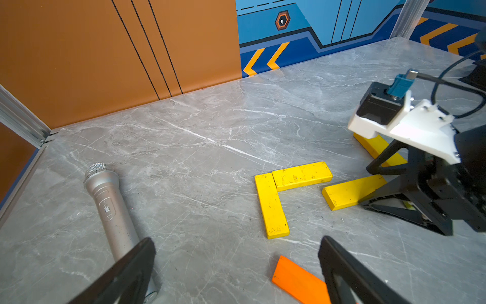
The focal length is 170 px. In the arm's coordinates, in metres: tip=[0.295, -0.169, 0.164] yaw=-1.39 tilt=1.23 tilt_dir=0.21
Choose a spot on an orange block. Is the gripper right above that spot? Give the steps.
Orange block: pixel (301, 284)
Going straight down, the gripper lands at: (247, 286)
Error right in the image ≈ 0.061 m
Error up in the image ≈ 0.000 m
Image right, in the arm's axes = (cos(yaw), sin(yaw)) = (cos(-1.39), sin(-1.39)) = (0.180, -0.984)
Image up, in the arm's axes = (-sin(yaw), cos(yaw)) = (0.984, 0.180)
Move = error right × image right + error up × image up = 0.061 × (0.180, -0.984) + 0.000 × (0.984, 0.180) = (0.011, -0.060) m
Goal = tip + move = (0.295, -0.169) + (0.011, -0.060) = (0.306, -0.229) m
Distance to move = √(0.011² + (-0.060)²) = 0.061 m
Lined up (within 0.02 m)? 0.061 ≥ 0.02, so no
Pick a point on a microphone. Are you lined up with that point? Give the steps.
Microphone: pixel (102, 179)
Going straight down, the gripper lands at: (247, 286)
Error right in the image ≈ -0.233 m
Error up in the image ≈ 0.130 m
Image right, in the arm's axes = (cos(yaw), sin(yaw)) = (cos(-1.39), sin(-1.39)) = (0.180, -0.984)
Image up, in the arm's axes = (-sin(yaw), cos(yaw)) = (0.984, 0.180)
Move = error right × image right + error up × image up = -0.233 × (0.180, -0.984) + 0.130 × (0.984, 0.180) = (0.086, 0.253) m
Goal = tip + move = (0.295, -0.169) + (0.086, 0.253) = (0.381, 0.084) m
Distance to move = √(0.086² + 0.253²) = 0.267 m
Lined up (within 0.02 m)? 0.267 ≥ 0.02, so no
